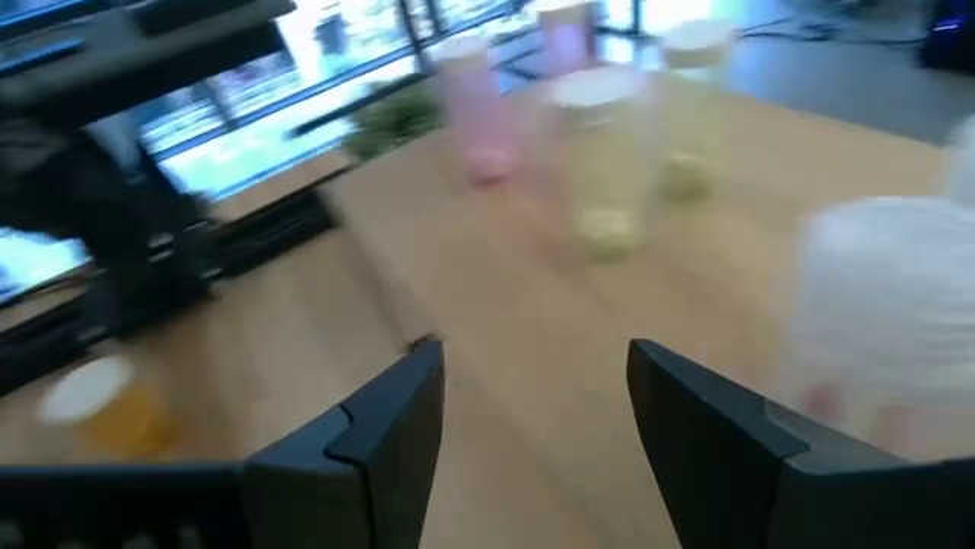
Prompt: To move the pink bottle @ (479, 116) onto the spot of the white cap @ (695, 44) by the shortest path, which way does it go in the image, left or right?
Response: right

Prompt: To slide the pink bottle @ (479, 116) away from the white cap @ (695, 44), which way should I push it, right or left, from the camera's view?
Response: left

